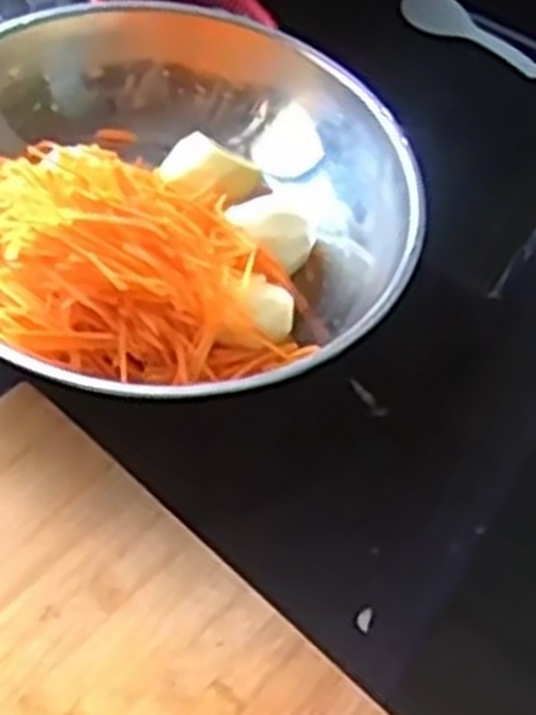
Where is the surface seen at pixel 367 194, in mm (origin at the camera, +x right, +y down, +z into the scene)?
(62, -103, 670)

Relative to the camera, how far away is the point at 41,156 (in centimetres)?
57.9

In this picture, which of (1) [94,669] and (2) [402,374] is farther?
(2) [402,374]

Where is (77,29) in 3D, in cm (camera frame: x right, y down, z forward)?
(-12.4, -21.4, 67.1)

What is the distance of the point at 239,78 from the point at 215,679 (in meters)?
0.38

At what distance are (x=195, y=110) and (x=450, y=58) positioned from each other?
54.3 centimetres

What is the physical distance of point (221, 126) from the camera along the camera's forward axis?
0.72 meters

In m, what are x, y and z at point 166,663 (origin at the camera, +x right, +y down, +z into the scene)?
(-0.047, 0.140, 0.495)

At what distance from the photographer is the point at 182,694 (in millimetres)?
487

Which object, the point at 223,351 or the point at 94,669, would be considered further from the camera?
the point at 223,351

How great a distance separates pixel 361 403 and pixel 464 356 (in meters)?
0.07

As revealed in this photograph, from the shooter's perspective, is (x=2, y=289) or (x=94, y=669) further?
(x=2, y=289)

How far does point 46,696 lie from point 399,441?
0.24 m

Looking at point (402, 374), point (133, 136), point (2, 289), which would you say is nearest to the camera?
point (2, 289)

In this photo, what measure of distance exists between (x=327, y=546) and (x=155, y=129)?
31.0 cm

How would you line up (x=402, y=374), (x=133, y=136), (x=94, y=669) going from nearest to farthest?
1. (x=94, y=669)
2. (x=402, y=374)
3. (x=133, y=136)

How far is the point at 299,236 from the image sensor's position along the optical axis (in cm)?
63.6

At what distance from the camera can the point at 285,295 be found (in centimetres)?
61.8

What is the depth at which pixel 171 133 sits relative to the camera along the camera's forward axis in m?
0.71

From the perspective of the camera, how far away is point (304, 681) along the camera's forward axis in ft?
1.64

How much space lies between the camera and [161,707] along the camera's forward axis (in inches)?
18.98

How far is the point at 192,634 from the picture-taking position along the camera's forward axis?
0.50 metres

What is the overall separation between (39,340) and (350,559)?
19.8cm
